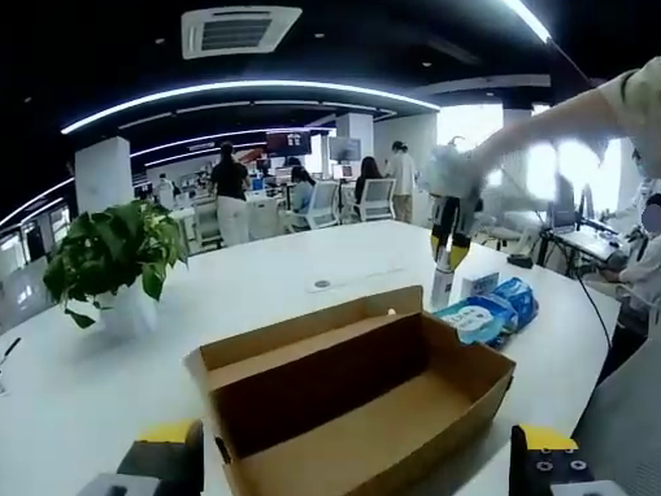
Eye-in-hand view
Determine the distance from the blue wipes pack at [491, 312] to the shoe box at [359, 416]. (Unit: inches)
11.7 inches
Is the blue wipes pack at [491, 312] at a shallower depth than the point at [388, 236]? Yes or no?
yes
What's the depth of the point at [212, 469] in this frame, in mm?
208 millimetres
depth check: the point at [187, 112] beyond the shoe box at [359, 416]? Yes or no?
yes
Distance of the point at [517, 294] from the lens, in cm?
44.9 centimetres
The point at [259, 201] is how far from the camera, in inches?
119.2 inches
